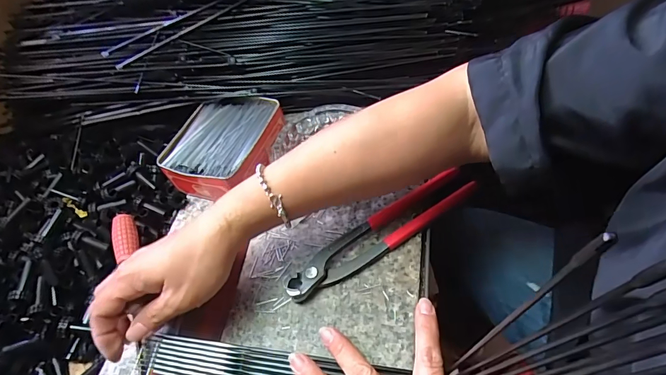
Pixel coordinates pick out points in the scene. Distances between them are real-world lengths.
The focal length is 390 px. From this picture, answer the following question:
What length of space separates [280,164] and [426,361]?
0.176m

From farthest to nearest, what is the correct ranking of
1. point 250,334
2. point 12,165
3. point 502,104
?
point 12,165 → point 250,334 → point 502,104

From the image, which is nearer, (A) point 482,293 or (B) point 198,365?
(B) point 198,365

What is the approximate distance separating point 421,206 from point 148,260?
0.785 feet

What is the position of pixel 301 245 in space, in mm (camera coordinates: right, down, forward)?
(-30, 55, 376)

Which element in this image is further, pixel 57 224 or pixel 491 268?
pixel 491 268

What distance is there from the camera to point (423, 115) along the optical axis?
28.1 cm

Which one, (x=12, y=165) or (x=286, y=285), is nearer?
(x=286, y=285)

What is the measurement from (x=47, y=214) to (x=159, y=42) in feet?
0.746

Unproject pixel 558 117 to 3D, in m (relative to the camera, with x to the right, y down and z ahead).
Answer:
(0.141, -0.043, 0.245)

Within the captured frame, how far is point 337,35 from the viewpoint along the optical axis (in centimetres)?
44.3

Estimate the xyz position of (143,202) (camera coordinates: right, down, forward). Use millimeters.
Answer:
(-206, 16, 428)

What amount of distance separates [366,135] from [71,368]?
0.341 metres

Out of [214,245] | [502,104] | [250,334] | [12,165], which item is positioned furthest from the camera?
[12,165]

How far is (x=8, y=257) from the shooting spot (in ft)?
1.271

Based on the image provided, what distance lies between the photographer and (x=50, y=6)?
1.654 feet

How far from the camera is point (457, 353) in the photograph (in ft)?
2.690

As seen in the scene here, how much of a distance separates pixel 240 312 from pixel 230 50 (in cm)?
29.5

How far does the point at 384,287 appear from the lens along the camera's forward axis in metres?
0.335

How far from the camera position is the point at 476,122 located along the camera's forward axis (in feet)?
0.935

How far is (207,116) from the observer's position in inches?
17.90

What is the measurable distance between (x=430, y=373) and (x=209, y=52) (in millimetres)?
400

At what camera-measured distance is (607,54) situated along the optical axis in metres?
0.221
